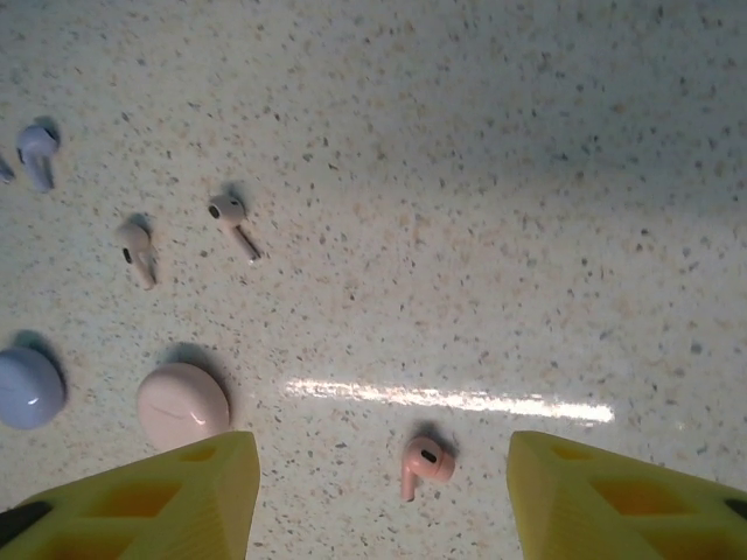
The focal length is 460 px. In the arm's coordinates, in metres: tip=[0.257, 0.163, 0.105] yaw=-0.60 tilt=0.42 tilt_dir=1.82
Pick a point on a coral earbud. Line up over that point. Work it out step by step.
Coral earbud: at (426, 463)
Where the gripper would land: (458, 329)
Gap right in the image ≈ -0.010 m
Gap up in the image ≈ -0.055 m
Image right, in the arm's axes = (cos(yaw), sin(yaw)) = (cos(-0.60), sin(-0.60)) = (0.825, -0.565)
Image up, in the arm's axes = (-sin(yaw), cos(yaw)) = (0.565, 0.825)
Move = gap right × image right + gap up × image up = -0.010 × (0.825, -0.565) + (-0.055) × (0.565, 0.825) = (-0.039, -0.040) m
Target = tip + move = (0.257, 0.163) + (-0.039, -0.040) = (0.218, 0.123) m
Length of the move = √((-0.039)² + (-0.040)²) = 0.056 m
Already lined up (within 0.02 m)? 0.056 ≥ 0.02, so no
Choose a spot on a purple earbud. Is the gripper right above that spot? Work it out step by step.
Purple earbud: at (37, 149)
Where the gripper would land: (458, 329)
Gap right in the image ≈ -0.209 m
Gap up in the image ≈ 0.077 m
Image right, in the arm's axes = (cos(yaw), sin(yaw)) = (cos(-0.60), sin(-0.60)) = (0.825, -0.565)
Image up, in the arm's axes = (-sin(yaw), cos(yaw)) = (0.565, 0.825)
Move = gap right × image right + gap up × image up = -0.209 × (0.825, -0.565) + 0.077 × (0.565, 0.825) = (-0.129, 0.182) m
Target = tip + move = (0.257, 0.163) + (-0.129, 0.182) = (0.128, 0.345) m
Length of the move = √((-0.129)² + 0.182²) = 0.223 m
Lined up (within 0.02 m)? 0.223 ≥ 0.02, so no
